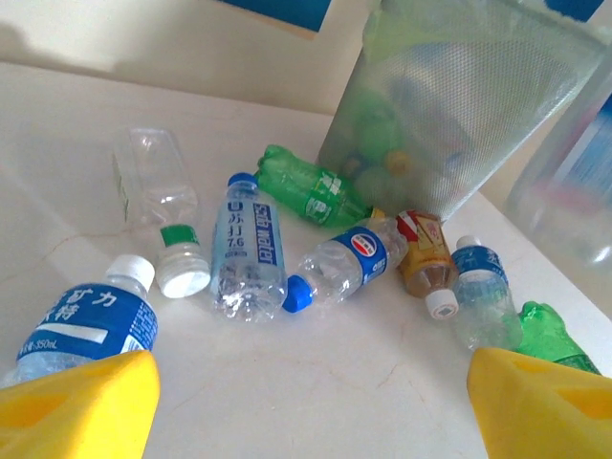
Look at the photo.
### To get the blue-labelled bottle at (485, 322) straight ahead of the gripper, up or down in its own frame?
Down.

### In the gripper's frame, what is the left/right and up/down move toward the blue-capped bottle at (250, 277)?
4.5 cm to the left; 8.3 cm down.

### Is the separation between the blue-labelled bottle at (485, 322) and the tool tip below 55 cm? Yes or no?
Yes.

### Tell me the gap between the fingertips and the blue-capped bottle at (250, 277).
Around 19.4 cm.

